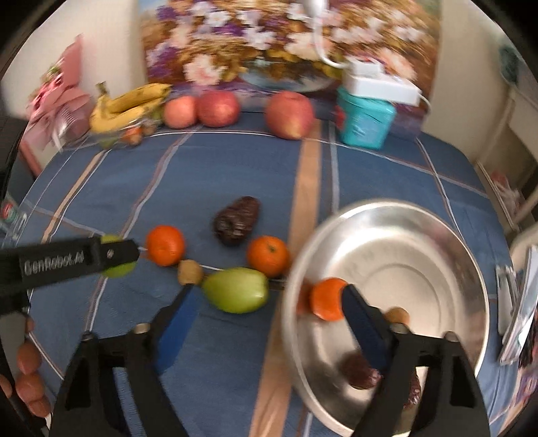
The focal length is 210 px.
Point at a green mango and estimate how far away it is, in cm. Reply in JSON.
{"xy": [238, 290], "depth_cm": 14.5}
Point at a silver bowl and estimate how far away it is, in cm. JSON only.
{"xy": [396, 251], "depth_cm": 18.9}
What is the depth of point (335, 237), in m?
0.178
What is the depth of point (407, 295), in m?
0.164
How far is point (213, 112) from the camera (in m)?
0.289
